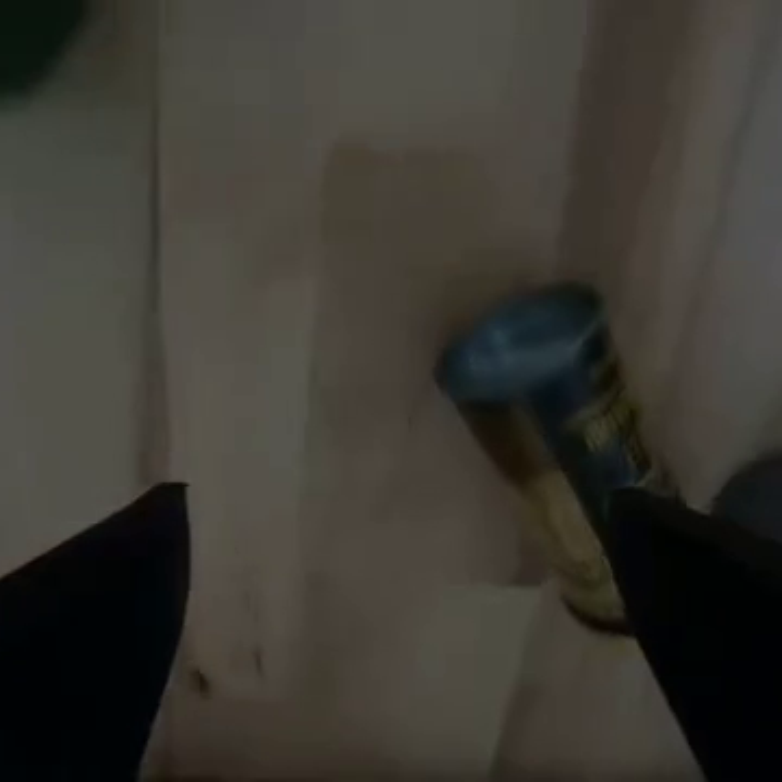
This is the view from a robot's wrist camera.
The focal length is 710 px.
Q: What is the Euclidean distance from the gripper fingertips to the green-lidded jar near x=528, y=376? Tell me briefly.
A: Measured from the fingertips, the green-lidded jar near x=528, y=376 is 10.1 centimeters away.
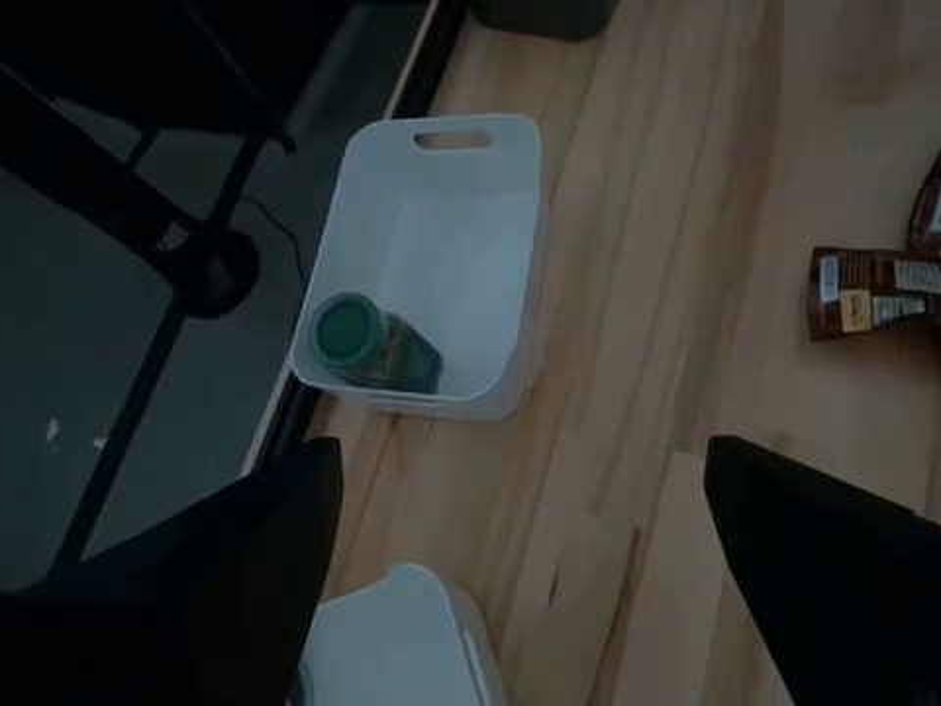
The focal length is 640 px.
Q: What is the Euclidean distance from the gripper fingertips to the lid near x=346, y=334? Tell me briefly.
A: Measured from the fingertips, the lid near x=346, y=334 is 25.6 centimeters away.
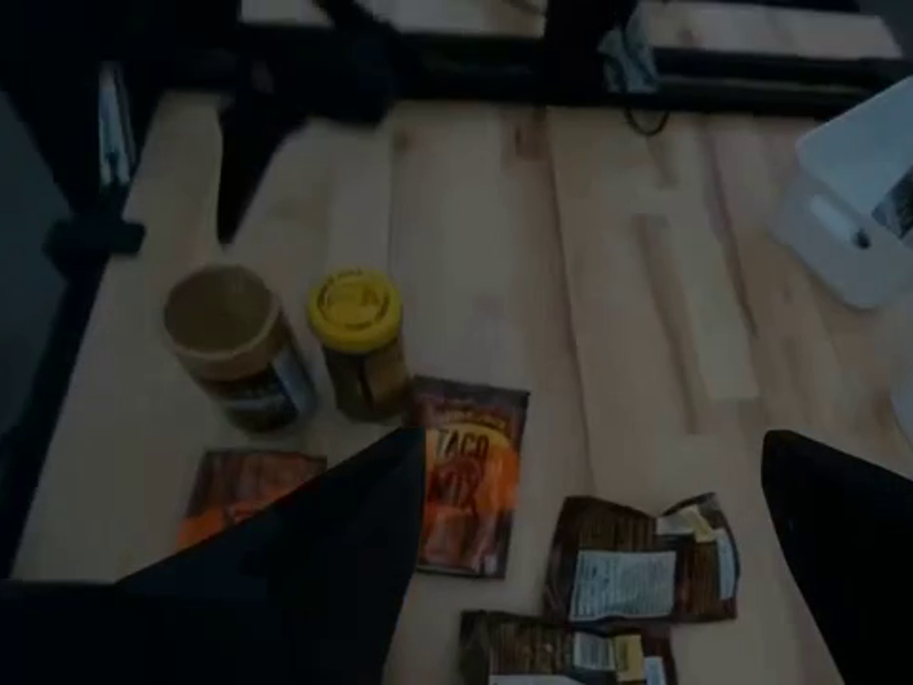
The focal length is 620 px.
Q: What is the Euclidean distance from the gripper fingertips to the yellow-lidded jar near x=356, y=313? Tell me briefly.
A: Measured from the fingertips, the yellow-lidded jar near x=356, y=313 is 24.2 centimeters away.
